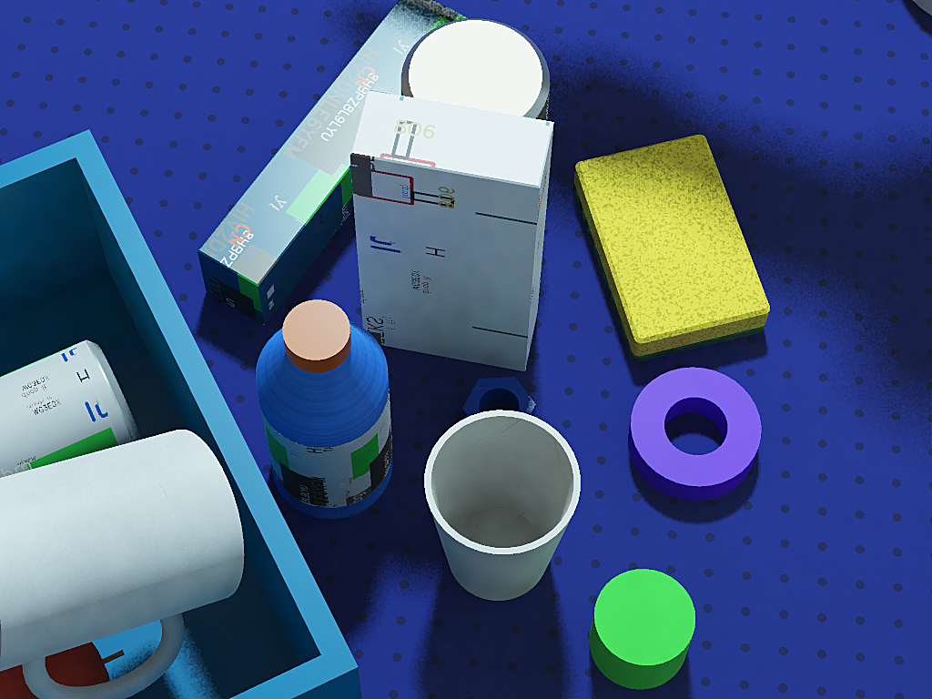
How far off is the bottle at x=326, y=411 from the sponge at x=670, y=248? Use cm. Answer in JSON.
=> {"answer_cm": 23.5}
How far off is pixel x=145, y=421 from the box at x=450, y=227? Use cm. Answer in JSON.
=> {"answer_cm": 20.8}
How far off is pixel x=695, y=49 from pixel x=337, y=408? Use cm. Answer in JSON.
=> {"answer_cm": 35.3}
How far off is pixel x=325, y=245 from pixel x=893, y=278? Use cm. Answer in JSON.
=> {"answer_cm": 30.2}
